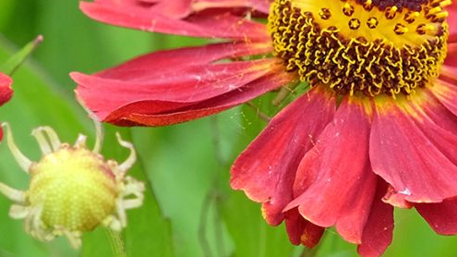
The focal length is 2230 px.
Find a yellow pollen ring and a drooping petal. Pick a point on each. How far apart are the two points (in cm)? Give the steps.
Yellow pollen ring: pixel (356, 38), depth: about 24.6 cm
Drooping petal: pixel (176, 84), depth: about 24.1 cm
Difference in the image plane: about 2.0 cm
Depth difference = 24.6 - 24.1 = 0.5 cm
Total distance = sqrt(difference in the image plane^2 + depth difference^2) = sqrt(2.0^2 + 0.5^2) = 2.1 cm
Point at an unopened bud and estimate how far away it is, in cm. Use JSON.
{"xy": [71, 188], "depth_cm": 22.5}
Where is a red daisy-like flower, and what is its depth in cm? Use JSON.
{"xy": [367, 99], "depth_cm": 24.4}
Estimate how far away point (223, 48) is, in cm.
25.2
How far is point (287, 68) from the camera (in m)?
0.247
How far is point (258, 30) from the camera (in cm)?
25.5
